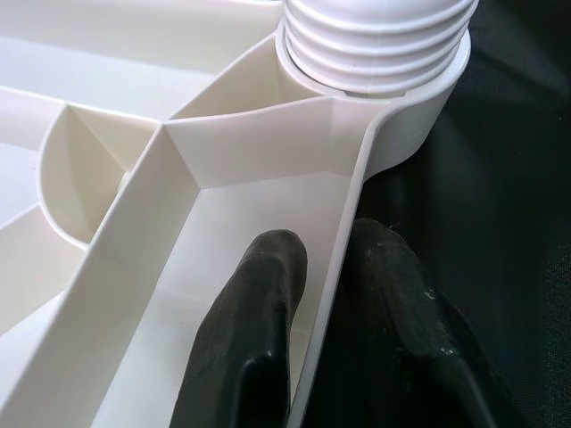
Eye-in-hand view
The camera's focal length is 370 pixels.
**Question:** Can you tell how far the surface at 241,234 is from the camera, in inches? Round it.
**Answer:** 5in, roughly.

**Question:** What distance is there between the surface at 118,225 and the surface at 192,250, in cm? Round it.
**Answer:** About 4cm.

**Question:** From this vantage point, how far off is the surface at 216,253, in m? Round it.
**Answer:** 0.14m from the camera.

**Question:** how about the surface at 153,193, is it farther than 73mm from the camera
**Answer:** Yes.

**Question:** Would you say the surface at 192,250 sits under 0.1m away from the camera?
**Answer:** No.

